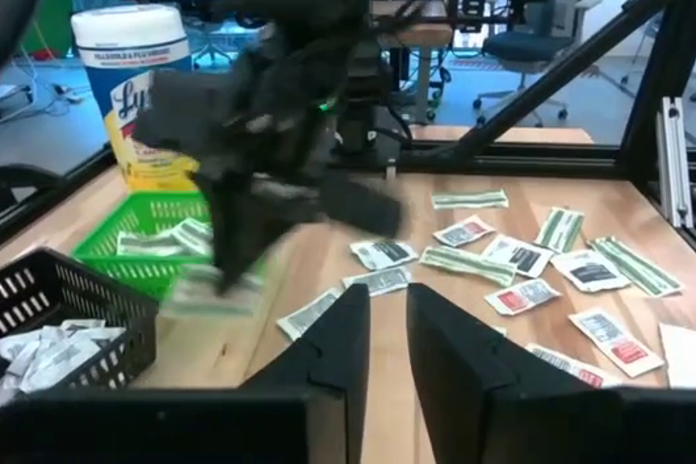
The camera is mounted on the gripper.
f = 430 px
Q1. distance left right from fingers to the white packet located at (627, 351)? Measure in cm.
A1. right 19.7cm

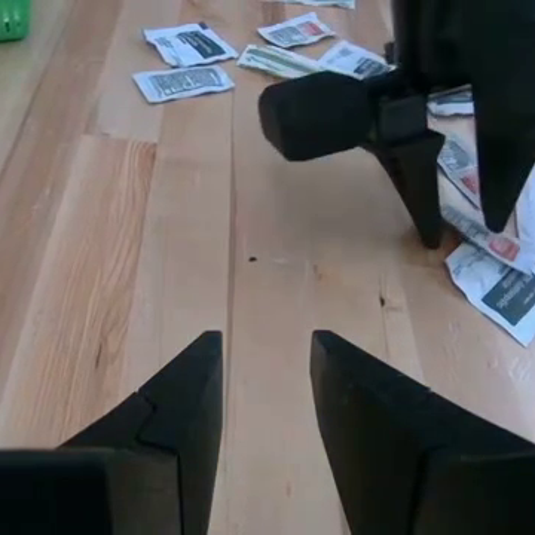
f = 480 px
Q2. distance left right from fingers to the white packet located at (517, 297)? Measure in cm.
A2. right 14.3cm

